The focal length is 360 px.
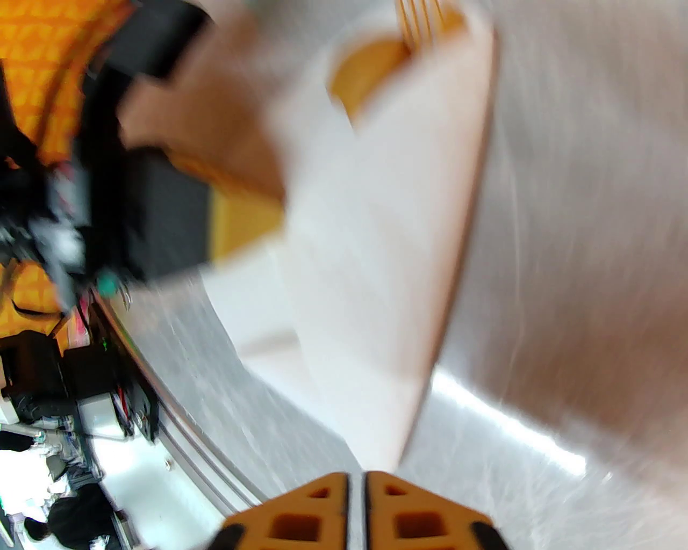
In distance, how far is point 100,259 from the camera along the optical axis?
0.422 ft

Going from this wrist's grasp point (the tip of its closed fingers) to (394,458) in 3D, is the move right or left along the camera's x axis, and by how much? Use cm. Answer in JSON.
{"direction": "right", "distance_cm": 1.9}

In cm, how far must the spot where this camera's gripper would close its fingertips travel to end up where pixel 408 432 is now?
6.1

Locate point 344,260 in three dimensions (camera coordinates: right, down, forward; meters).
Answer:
(-0.001, -0.015, 0.154)

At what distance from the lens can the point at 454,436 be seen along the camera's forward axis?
0.133 metres

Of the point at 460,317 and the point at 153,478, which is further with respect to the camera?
the point at 153,478

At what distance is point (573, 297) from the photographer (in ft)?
0.342

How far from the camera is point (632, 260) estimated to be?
90 millimetres

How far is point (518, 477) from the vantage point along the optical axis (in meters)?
0.118

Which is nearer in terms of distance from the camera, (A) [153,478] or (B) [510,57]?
(B) [510,57]

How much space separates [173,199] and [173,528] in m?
0.424

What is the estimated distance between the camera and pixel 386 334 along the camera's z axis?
14.7 cm

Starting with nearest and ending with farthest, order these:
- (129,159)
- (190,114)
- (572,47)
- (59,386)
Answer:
1. (572,47)
2. (129,159)
3. (190,114)
4. (59,386)

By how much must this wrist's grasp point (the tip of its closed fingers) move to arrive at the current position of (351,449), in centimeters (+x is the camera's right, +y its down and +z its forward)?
(0.0, 2.6, 7.4)

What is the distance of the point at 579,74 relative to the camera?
8.9 centimetres

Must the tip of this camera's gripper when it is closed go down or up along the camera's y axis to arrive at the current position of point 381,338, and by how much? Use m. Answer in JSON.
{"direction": "up", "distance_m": 0.031}

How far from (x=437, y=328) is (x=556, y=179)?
0.071m

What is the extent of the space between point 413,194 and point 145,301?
246 mm

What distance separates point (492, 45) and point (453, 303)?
4.13 inches

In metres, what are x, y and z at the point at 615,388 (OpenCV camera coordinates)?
(0.095, 0.033, 0.096)

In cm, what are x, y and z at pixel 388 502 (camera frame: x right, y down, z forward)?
(0.9, 4.7, 7.1)

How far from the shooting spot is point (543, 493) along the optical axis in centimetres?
11.2

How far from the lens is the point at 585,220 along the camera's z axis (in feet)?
0.325

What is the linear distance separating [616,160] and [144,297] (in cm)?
32.7

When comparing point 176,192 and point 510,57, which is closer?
point 510,57

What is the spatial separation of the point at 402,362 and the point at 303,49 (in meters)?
0.164

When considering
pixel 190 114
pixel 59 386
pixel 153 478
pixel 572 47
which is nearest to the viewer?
pixel 572 47
